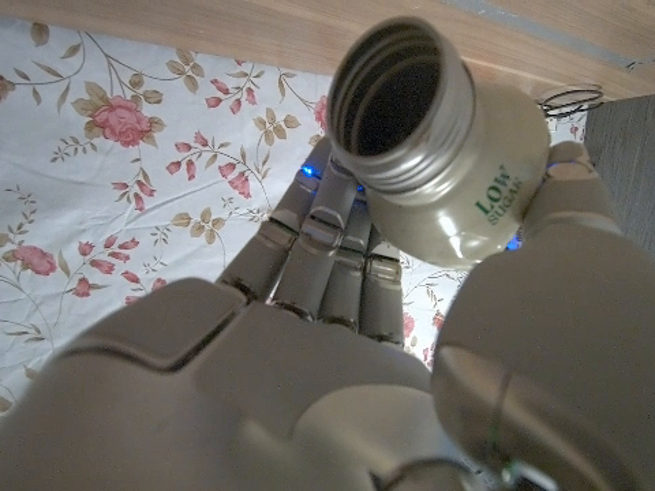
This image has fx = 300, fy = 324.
How far off is the surface at (94, 44) from whoever took this picture?
Looks like 37.4 centimetres.
From the viewpoint of this shot, is the surface at (273, 146) under 67 centimetres away? Answer yes or no.
yes
Of the surface at (90, 321) and the surface at (29, 38), which has the smaller depth?
The surface at (29, 38) is the nearer one.
If I'm looking through this camera, how far away is the surface at (148, 78)?
Close to 40.0 centimetres.
Tell me the distance from the camera to the surface at (120, 138).
Close to 40.1 centimetres.
Depth to the surface at (205, 214), please.
I'd estimate 45.7 centimetres.
